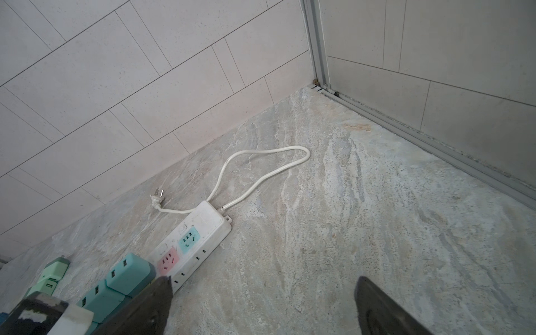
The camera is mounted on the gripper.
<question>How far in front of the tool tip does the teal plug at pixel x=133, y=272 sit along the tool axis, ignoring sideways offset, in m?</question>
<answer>0.119 metres</answer>
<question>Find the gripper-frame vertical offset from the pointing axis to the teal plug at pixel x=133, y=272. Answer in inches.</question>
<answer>down: 5.7 inches</answer>
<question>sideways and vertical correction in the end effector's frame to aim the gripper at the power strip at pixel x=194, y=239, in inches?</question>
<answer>left: 4.3 inches, down: 5.3 inches</answer>
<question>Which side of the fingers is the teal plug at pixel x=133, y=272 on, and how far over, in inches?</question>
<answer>left: 7.2 inches</answer>
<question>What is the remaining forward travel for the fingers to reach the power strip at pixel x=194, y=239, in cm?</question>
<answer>17.2 centimetres</answer>
